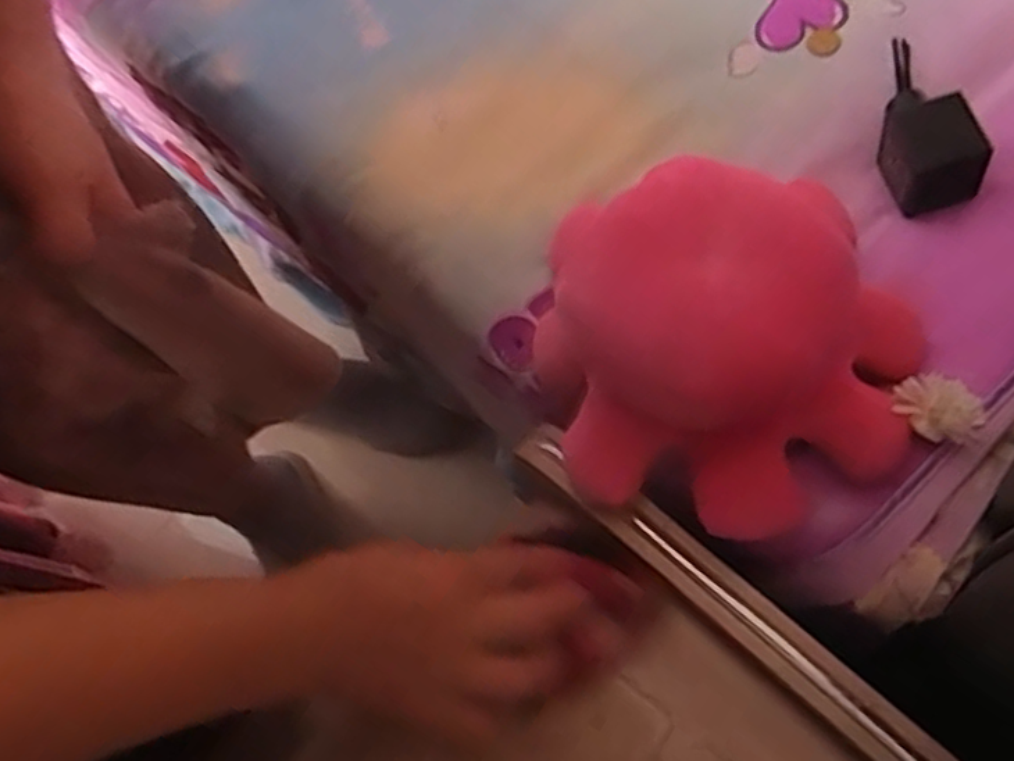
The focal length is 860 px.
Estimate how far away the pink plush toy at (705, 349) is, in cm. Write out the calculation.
Opposite edges: (533, 347), (925, 347)
True span ≈ 18.3 cm
Span in pixels = 925 − 533 = 392 px
Depth = focal length × true span ÷ span in pixels = 860 × 18.3 ÷ 392 = 40.1 cm
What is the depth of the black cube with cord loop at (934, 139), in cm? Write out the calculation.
Opposite edges: (891, 40), (977, 195)
True span ≈ 10.3 cm
Span in pixels = √((977 − 891)² + (195 − 40)²) = 177 px
Depth = focal length × true span ÷ span in pixels = 860 × 10.3 ÷ 177 = 50.0 cm
